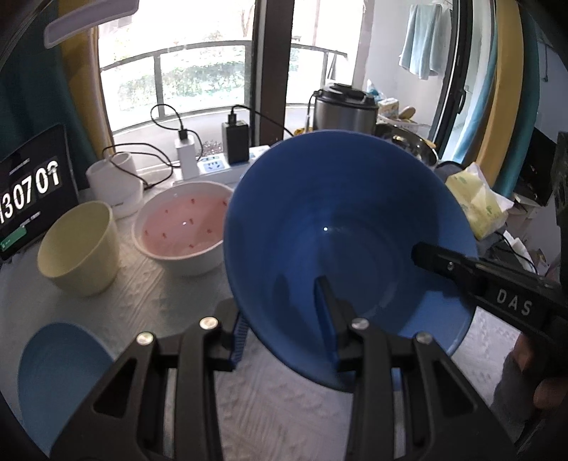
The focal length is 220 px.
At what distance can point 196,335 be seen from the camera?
0.229 feet

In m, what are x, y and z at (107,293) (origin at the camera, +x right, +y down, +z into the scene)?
(-0.198, 0.074, 0.179)

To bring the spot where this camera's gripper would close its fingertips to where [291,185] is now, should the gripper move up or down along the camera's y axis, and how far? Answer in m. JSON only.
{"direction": "up", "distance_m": 0.067}

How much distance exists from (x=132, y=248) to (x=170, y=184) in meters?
0.146

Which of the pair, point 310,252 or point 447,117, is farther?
point 447,117

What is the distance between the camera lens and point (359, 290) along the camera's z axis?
0.521ft

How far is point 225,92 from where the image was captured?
1.443 metres

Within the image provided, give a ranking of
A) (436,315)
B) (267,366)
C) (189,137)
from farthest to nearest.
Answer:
(189,137) > (267,366) > (436,315)

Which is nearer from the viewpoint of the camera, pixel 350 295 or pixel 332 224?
pixel 350 295

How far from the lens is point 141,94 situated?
4.047ft

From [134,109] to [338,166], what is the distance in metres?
1.943

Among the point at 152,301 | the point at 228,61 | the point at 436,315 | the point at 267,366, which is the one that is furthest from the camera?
the point at 228,61

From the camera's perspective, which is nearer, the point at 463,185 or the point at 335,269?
the point at 335,269

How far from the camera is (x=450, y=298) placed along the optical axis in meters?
0.108

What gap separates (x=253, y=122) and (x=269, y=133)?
0.052 meters

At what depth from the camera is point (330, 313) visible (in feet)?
0.283

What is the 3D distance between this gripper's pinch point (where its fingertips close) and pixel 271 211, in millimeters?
49

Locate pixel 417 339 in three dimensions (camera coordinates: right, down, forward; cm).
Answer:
(5.3, 4.3, 6.5)

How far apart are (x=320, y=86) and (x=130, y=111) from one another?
5.901 ft

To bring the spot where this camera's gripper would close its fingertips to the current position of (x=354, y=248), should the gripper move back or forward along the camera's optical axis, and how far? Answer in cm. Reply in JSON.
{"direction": "forward", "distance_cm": 4.7}

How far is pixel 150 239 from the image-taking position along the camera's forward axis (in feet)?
0.680

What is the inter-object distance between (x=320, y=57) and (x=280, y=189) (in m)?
2.222

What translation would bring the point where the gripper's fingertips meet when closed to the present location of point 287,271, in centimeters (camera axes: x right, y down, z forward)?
(0.3, -0.5, 2.2)

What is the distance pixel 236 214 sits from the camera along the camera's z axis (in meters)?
0.110

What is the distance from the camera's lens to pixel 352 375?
0.231ft

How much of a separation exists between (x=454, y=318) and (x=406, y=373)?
65 millimetres

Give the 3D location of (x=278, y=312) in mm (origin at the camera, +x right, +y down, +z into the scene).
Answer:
(-2, 50, 123)
